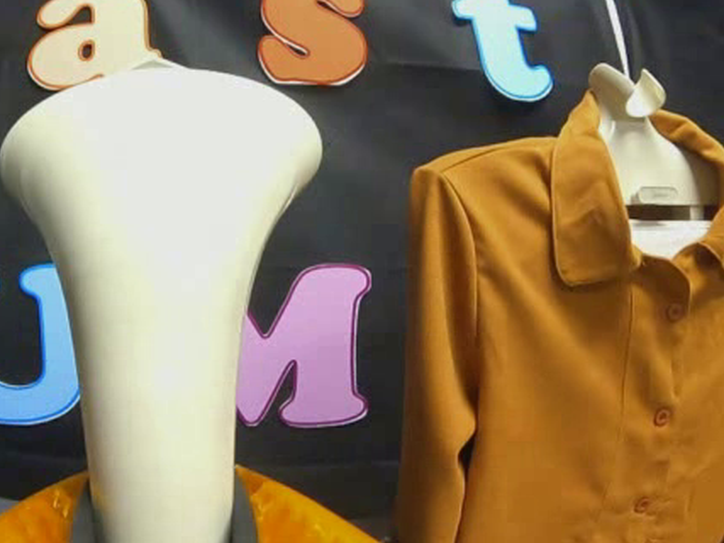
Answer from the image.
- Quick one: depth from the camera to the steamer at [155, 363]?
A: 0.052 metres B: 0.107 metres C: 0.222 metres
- B: 0.107 metres
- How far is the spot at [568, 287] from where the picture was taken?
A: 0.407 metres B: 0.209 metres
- A: 0.407 metres
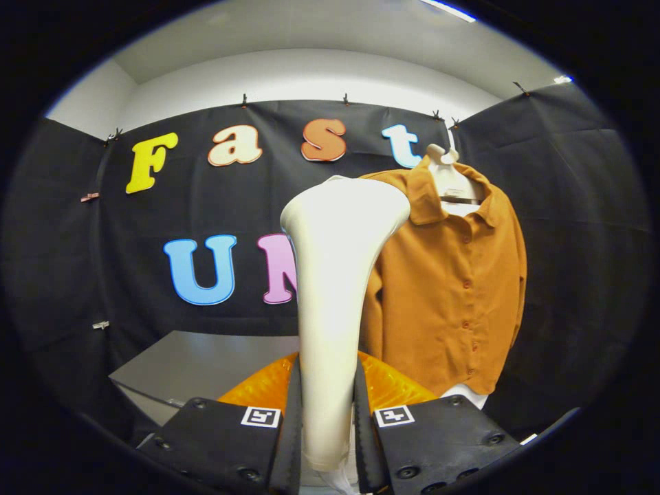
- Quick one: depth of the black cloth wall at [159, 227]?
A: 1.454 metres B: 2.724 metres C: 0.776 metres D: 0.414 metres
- C: 0.776 metres
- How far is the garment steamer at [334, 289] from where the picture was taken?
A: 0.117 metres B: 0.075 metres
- A: 0.117 metres
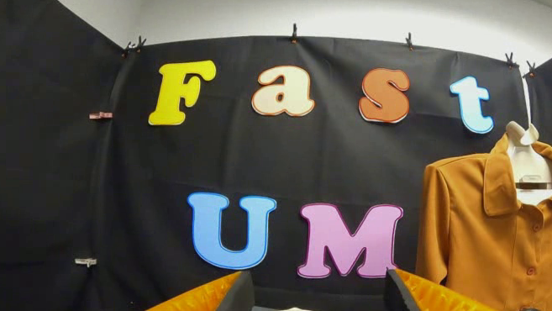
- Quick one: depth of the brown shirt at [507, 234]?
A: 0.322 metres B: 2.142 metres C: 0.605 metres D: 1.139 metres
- A: 0.322 metres
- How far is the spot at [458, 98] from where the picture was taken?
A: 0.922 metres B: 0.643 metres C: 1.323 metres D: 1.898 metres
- A: 0.922 metres
